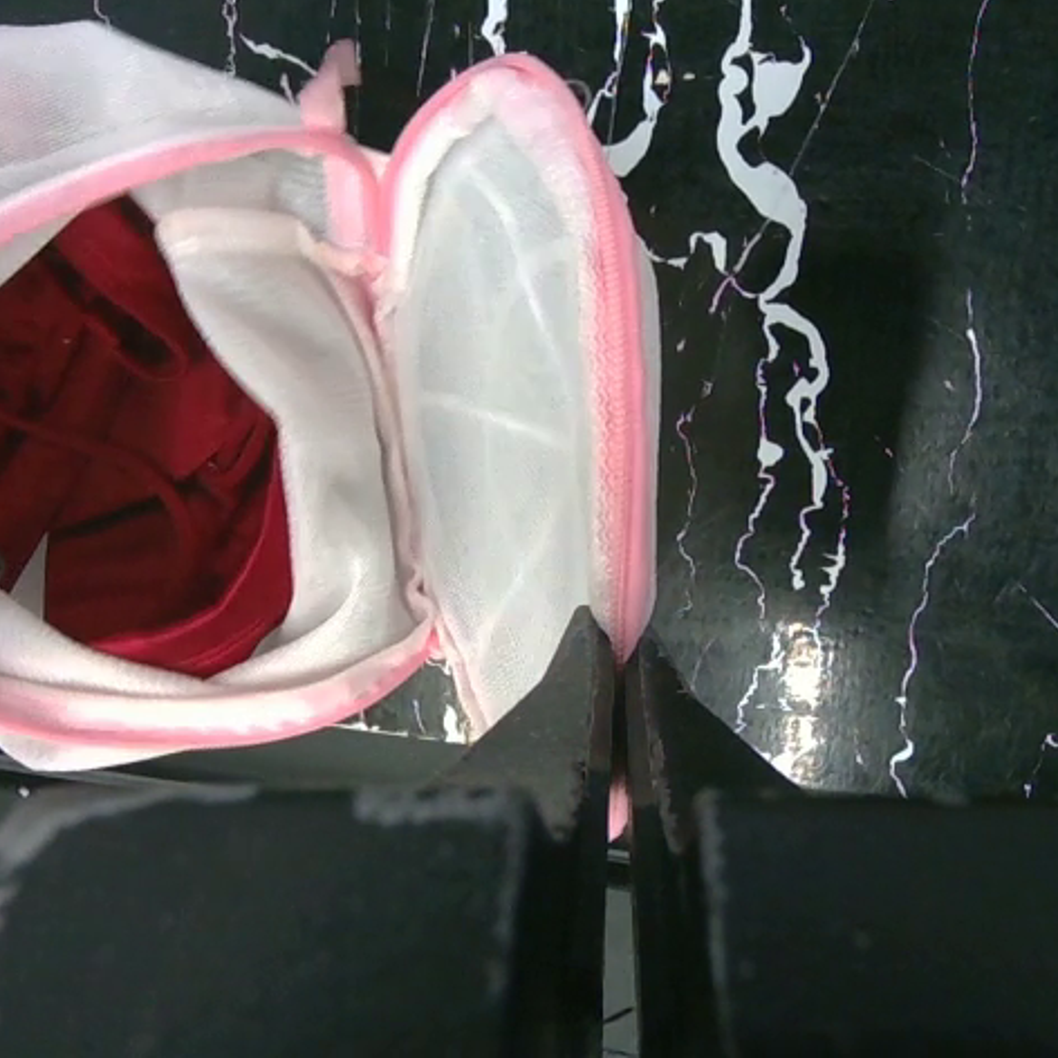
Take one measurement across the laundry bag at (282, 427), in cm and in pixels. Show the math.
Real span ≈ 15.4 cm
Endpoints: (282, 99), (282, 736)
Span in the image = 736 - 99 = 637 px
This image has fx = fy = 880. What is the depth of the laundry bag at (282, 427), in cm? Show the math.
Depth = focal length * real span / span in the image = 880 * 15.4 / 637 = 21.3 cm
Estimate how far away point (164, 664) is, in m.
0.224
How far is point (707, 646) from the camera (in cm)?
26.6
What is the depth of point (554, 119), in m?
0.139
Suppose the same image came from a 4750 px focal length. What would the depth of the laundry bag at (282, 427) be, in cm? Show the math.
Depth = focal length * real span / span in the image = 4750 * 15.4 / 637 = 114.8 cm
